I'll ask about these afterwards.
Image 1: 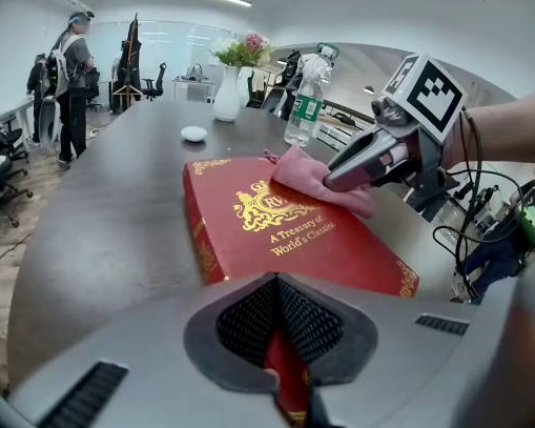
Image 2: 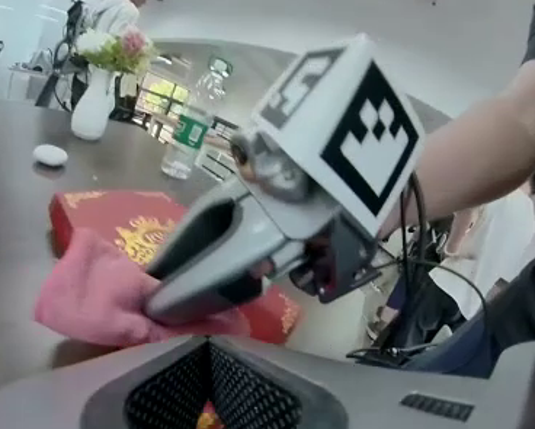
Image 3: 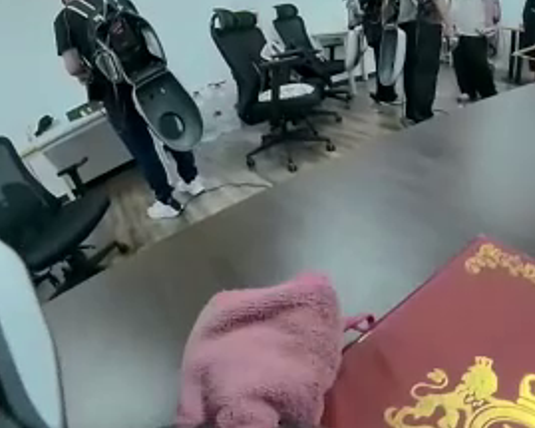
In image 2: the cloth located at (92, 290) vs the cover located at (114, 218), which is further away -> cover
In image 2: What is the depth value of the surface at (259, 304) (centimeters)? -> 21.6
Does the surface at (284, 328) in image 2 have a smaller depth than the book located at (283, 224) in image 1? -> no
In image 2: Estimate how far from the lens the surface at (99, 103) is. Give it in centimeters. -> 46.1
